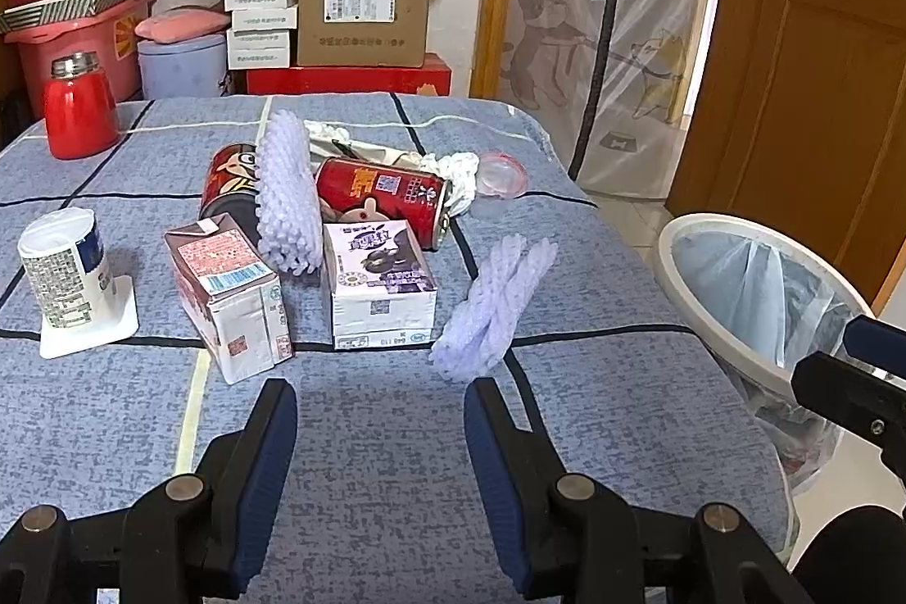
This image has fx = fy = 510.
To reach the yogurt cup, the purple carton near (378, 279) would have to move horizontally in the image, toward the left.
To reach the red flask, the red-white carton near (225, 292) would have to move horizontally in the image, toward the left.
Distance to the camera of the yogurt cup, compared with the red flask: closer.
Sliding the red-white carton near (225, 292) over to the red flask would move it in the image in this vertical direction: up.
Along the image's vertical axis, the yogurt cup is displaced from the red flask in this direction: down.
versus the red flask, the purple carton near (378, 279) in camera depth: closer
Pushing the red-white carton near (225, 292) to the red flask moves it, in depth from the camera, farther
